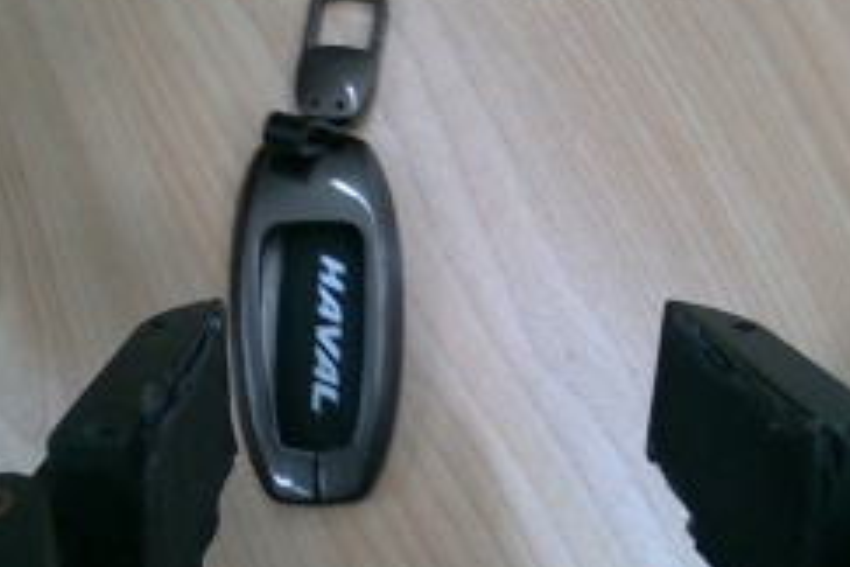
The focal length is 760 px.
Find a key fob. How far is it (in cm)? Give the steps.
Pixel: (320, 264)
Edge pixels: (316, 120), (316, 502)
Span in pixels = 502 - 120 = 382 px
Real span ~ 8.9 cm
Depth = focal length * real span / span in pixels = 760 * 8.9 / 382 = 17.7 cm
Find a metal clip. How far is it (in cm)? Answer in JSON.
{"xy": [337, 68], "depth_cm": 19.6}
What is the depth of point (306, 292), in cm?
18.1
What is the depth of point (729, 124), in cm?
19.8
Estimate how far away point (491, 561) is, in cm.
18.2
